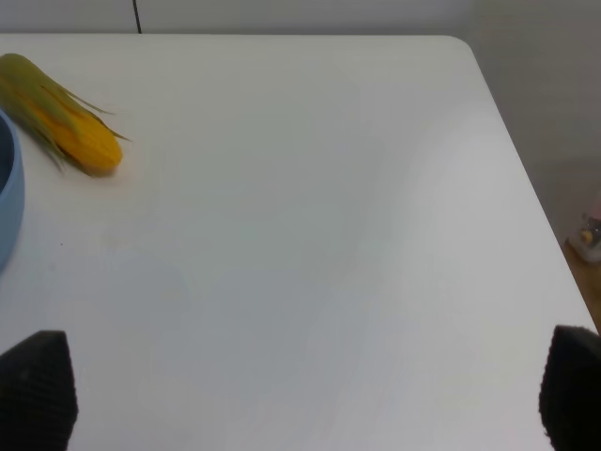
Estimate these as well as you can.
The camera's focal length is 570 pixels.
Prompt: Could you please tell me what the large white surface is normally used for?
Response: Placing and working on things

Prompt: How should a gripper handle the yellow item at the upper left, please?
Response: Grip it gently around the middle of its body so that it isn't squashed and doesn't roll away.

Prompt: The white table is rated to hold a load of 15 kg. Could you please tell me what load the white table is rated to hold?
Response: The white table is rated to hold 15 kg.

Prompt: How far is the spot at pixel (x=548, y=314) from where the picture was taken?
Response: 18.1 in

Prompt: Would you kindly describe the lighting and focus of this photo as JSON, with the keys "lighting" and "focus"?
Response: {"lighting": "bright and fairly even", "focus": "mostly clear"}

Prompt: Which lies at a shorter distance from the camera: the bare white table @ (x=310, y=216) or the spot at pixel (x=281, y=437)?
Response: the spot at pixel (x=281, y=437)

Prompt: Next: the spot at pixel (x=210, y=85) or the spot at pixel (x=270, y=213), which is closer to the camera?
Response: the spot at pixel (x=270, y=213)

